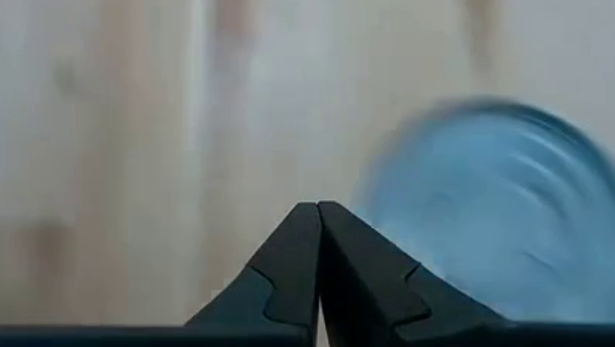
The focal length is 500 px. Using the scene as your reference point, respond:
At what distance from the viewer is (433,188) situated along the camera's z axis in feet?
0.553

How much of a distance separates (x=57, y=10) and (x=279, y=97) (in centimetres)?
8.9

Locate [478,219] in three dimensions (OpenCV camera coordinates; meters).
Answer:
(0.055, 0.015, 0.167)

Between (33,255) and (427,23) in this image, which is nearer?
(33,255)

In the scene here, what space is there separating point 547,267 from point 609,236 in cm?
3.3

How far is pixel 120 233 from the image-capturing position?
165mm

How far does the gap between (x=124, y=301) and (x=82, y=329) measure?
5.40 inches

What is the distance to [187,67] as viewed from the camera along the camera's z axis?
178mm

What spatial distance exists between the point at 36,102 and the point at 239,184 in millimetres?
77

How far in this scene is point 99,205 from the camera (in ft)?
0.543

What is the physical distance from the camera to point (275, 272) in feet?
0.239

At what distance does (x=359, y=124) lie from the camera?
0.184 m

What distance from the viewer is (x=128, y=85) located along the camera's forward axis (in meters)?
0.174

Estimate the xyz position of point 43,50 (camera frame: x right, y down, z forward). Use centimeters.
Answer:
(-9.5, -4.4, 17.2)

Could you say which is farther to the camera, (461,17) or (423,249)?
(461,17)

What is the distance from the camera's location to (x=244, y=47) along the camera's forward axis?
0.600 ft

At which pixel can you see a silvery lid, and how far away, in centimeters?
[504, 229], 16.7 centimeters

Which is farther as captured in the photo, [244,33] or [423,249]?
[244,33]
